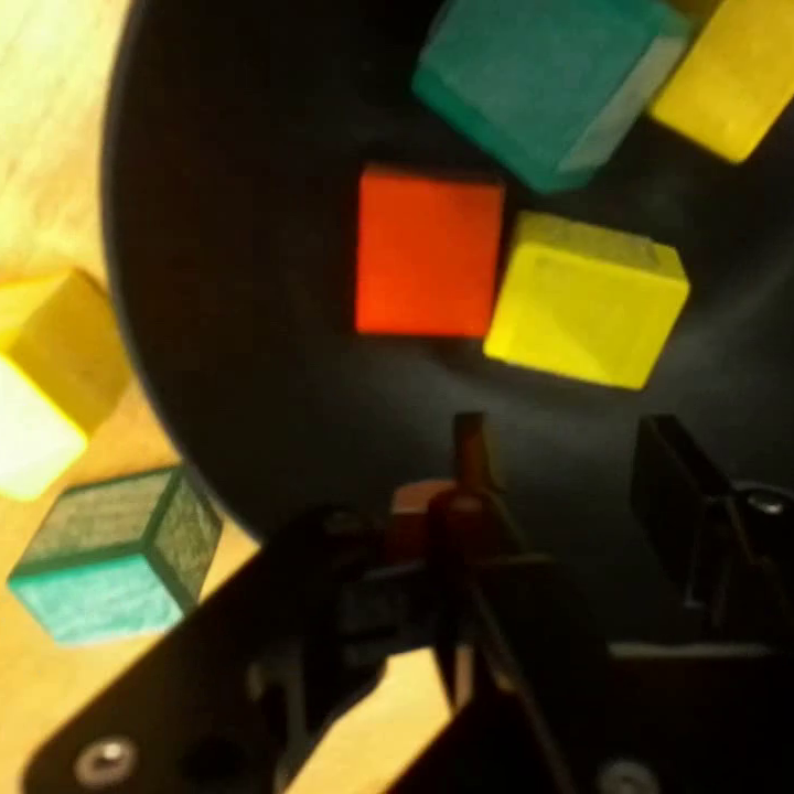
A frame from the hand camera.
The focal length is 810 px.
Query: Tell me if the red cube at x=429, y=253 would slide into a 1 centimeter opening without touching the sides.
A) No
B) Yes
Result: A)
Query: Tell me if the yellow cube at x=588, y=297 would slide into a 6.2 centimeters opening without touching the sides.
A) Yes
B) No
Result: A)
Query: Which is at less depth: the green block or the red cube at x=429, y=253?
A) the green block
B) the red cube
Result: A)
